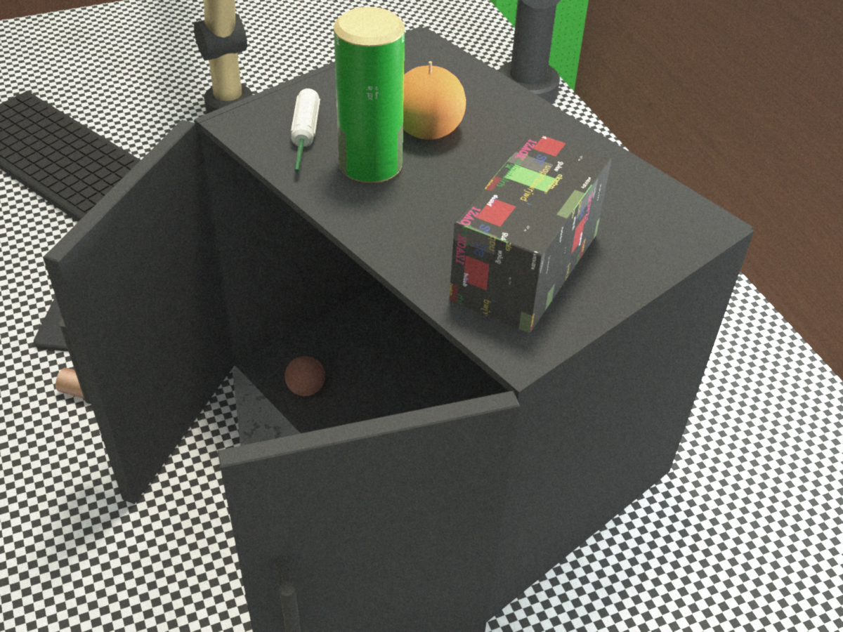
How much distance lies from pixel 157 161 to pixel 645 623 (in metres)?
0.595

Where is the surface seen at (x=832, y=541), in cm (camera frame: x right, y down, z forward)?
(40.2, 22.0, 96.9)

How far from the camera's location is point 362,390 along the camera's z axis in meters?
1.077

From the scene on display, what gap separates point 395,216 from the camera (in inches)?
31.11

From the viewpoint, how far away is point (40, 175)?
130.9cm

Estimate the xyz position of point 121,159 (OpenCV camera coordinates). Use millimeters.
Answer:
(-405, -211, 1337)

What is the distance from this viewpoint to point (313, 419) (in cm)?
104.7

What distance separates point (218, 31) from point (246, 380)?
515 millimetres

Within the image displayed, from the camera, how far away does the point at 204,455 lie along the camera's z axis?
1.020 metres

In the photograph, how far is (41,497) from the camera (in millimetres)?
978

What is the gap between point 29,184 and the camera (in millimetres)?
1304

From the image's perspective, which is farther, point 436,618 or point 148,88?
point 148,88

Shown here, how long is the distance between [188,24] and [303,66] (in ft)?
0.761

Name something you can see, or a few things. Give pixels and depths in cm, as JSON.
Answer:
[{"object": "ball", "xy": [305, 376], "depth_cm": 103.9}, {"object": "screwdriver", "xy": [304, 122], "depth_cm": 84.5}]

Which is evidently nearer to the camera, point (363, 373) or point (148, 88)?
point (363, 373)

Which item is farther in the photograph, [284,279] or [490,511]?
[284,279]

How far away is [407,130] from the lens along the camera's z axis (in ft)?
2.785

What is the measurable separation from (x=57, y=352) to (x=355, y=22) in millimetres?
581
